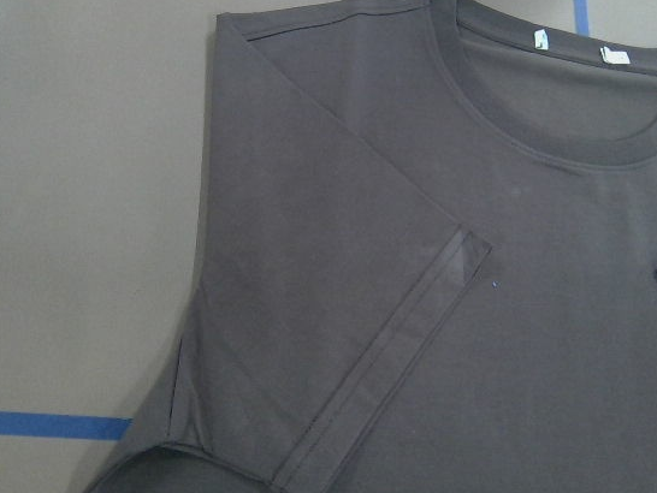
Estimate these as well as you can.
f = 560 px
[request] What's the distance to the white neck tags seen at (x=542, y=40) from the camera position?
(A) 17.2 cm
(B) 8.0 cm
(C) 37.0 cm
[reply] (C) 37.0 cm
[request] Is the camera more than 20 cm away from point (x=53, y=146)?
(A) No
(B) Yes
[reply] (B) Yes
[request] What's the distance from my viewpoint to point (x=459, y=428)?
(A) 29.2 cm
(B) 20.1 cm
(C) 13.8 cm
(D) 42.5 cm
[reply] (A) 29.2 cm
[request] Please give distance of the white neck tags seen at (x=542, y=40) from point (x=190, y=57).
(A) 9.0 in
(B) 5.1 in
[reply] (A) 9.0 in
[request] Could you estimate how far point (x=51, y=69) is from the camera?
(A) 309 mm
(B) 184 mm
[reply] (A) 309 mm
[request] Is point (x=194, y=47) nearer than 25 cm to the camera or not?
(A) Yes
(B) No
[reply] (B) No
